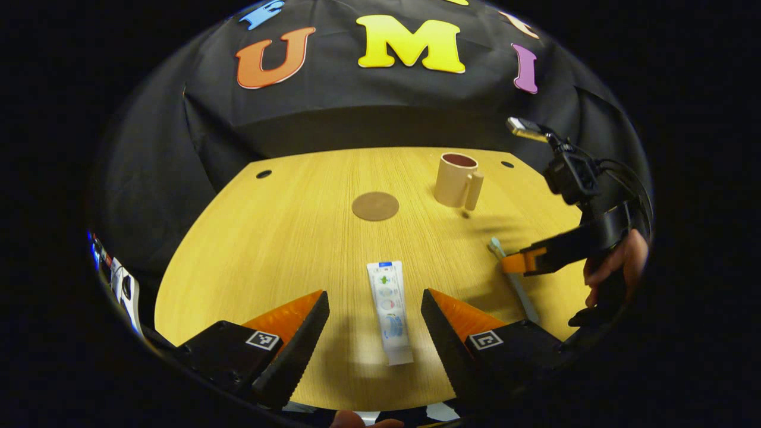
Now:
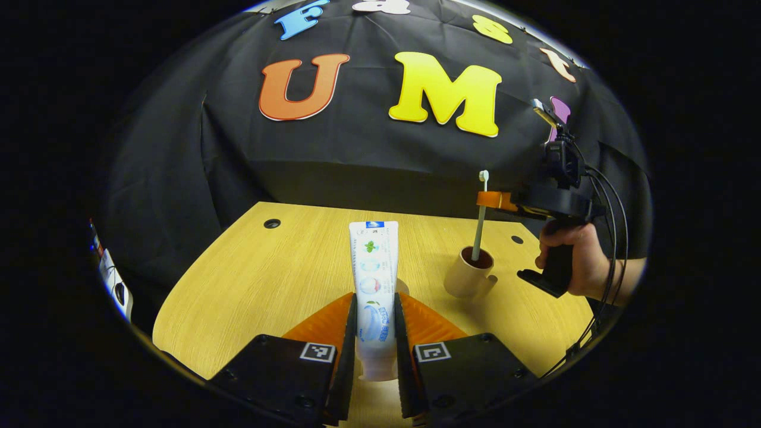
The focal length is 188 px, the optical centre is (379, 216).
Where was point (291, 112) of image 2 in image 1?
[268, 78]
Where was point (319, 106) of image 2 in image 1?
[293, 68]
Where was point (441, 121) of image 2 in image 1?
[408, 63]
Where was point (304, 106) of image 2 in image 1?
[280, 72]
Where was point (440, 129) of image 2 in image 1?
[409, 70]
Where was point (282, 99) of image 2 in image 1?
[258, 71]
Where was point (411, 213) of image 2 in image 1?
[395, 146]
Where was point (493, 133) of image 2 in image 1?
[461, 69]
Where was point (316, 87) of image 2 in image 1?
[288, 56]
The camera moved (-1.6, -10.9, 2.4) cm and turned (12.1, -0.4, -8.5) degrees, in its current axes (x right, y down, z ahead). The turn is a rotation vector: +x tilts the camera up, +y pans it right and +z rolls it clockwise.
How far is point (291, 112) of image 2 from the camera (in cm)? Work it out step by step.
In image 1: (268, 78)
Lens distortion: too large to triangulate
Estimated depth ≈ 44.6 cm
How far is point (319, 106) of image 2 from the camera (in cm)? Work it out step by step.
In image 1: (293, 68)
Lens distortion: too large to triangulate
Estimated depth ≈ 44.7 cm
